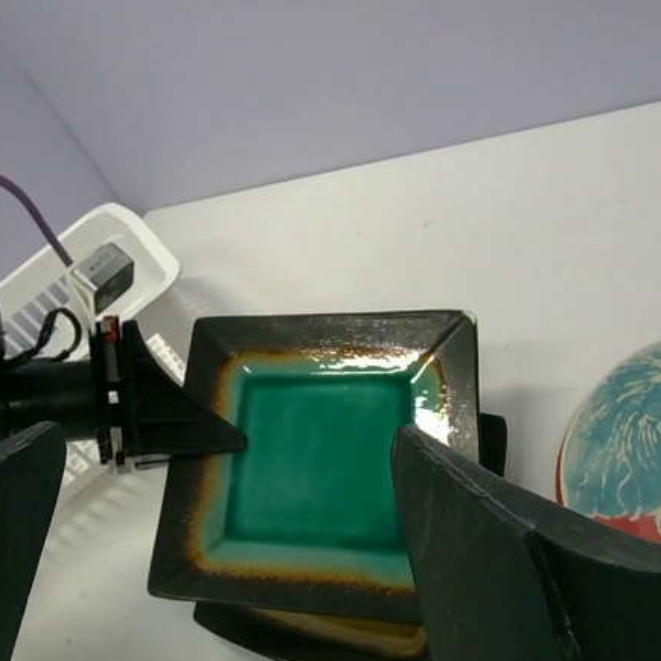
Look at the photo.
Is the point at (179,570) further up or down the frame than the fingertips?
down

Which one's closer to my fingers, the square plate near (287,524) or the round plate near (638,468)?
the square plate

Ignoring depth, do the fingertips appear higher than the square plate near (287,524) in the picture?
yes

